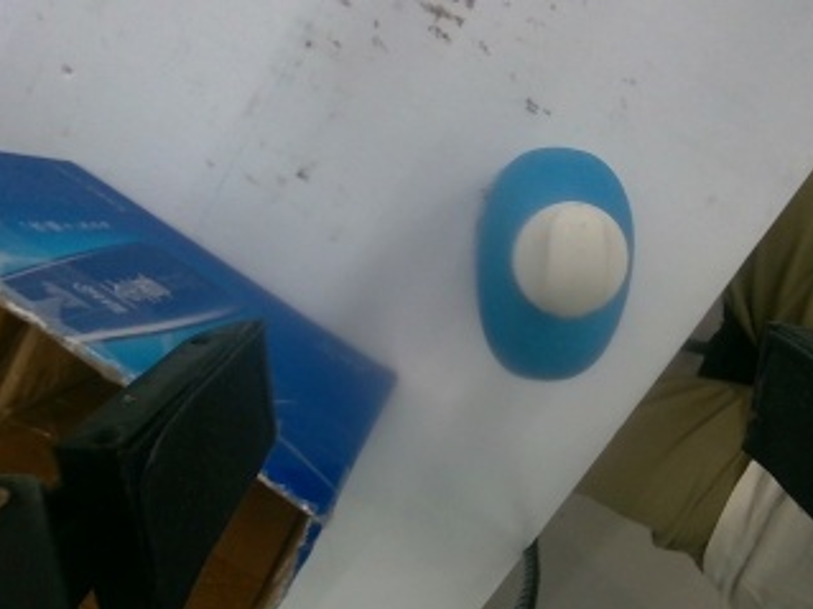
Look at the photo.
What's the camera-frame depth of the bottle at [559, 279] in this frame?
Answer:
About 153 mm
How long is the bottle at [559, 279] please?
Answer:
About 78 mm
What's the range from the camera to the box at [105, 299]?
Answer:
About 224 mm
